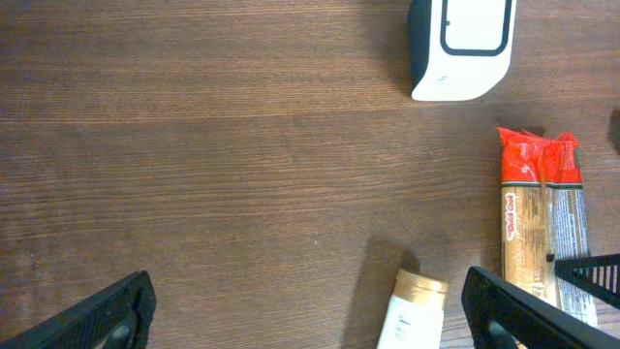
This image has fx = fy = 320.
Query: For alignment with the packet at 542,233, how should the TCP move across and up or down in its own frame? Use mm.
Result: Go 241 mm right and 124 mm down.
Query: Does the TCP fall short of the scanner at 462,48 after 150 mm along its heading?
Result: Yes.
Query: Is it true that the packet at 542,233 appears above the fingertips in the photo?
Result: Yes.
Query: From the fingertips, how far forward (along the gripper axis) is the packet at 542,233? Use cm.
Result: It's 19.5 cm.
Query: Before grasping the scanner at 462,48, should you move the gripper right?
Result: Yes.
